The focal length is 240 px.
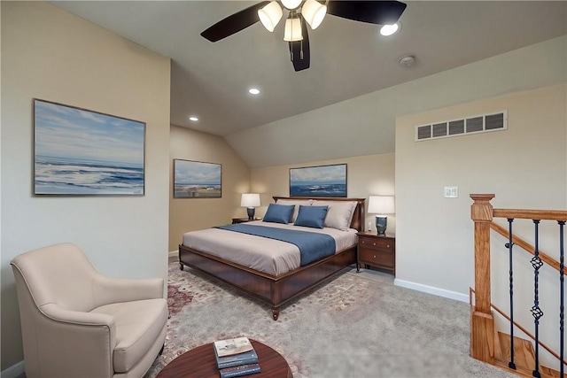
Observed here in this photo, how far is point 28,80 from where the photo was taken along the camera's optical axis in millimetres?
1761

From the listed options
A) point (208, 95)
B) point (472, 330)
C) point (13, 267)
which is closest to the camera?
point (13, 267)

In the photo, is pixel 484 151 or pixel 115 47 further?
pixel 484 151

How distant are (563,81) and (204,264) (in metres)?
4.48

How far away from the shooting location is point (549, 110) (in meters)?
2.32

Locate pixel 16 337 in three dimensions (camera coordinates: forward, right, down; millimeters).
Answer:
(1702, -1919, 1069)

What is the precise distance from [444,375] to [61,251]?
8.15 ft

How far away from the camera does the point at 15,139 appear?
1.70 m

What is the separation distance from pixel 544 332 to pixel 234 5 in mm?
4069

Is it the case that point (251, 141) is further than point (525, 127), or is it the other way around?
point (251, 141)

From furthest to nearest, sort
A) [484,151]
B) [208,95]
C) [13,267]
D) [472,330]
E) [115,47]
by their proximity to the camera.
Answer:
[208,95]
[484,151]
[115,47]
[472,330]
[13,267]

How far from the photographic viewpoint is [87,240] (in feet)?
6.67

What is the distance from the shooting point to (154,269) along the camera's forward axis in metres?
2.46

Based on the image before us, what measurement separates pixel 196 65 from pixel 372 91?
2290mm

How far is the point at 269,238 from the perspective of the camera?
3.19m

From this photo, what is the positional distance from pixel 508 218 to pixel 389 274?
2195mm

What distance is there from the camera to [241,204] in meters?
5.68

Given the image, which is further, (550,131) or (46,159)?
(550,131)

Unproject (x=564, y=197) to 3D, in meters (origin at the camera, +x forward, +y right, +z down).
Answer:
(2.24, 2.66, 0.08)

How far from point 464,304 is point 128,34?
14.8 feet

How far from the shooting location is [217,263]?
3133mm

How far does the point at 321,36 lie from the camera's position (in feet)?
7.25

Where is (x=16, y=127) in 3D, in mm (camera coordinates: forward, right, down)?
(1708, -1926, -447)
